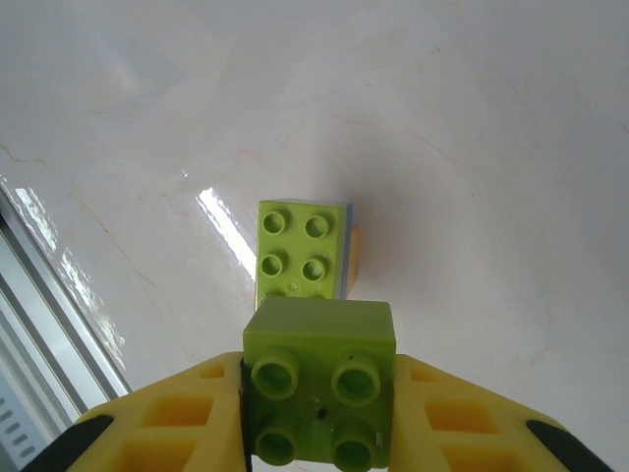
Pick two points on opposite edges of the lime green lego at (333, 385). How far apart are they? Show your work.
Real size ≈ 3.1 cm
Edge pixels: (242, 381), (393, 388)
Apparent size = √((393 − 242)² + (388 − 381)²) = 151 px
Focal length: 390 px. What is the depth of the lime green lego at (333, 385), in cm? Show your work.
Depth = focal length × real size / apparent size = 390 × 3.1 / 151 = 8.0 cm
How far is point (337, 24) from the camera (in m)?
0.204
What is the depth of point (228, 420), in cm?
6.3
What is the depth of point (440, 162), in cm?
20.1
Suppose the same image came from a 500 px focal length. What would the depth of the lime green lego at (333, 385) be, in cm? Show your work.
Depth = focal length × real size / apparent size = 500 × 3.1 / 151 = 10.3 cm
